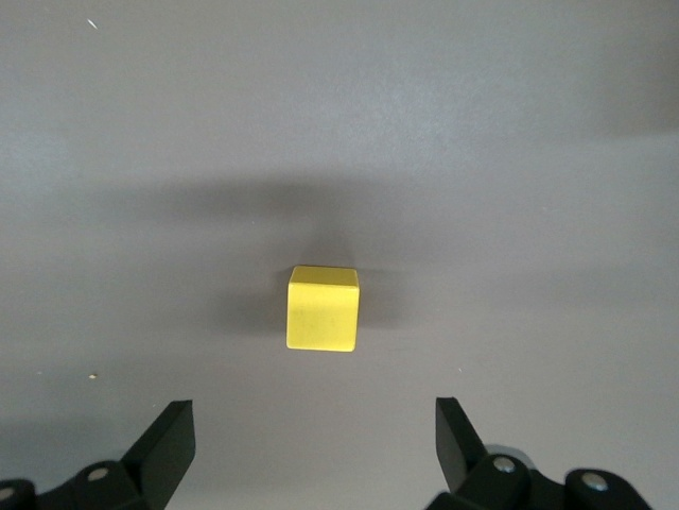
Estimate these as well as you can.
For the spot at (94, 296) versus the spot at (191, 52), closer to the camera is the spot at (191, 52).
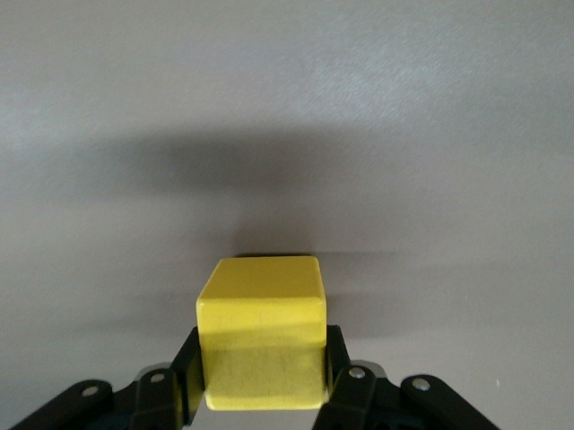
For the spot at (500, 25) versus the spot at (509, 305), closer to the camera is the spot at (500, 25).
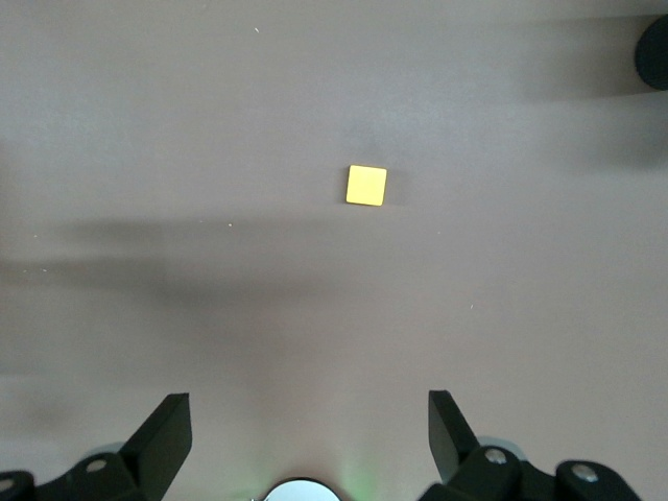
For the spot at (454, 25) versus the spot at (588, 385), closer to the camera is the spot at (454, 25).
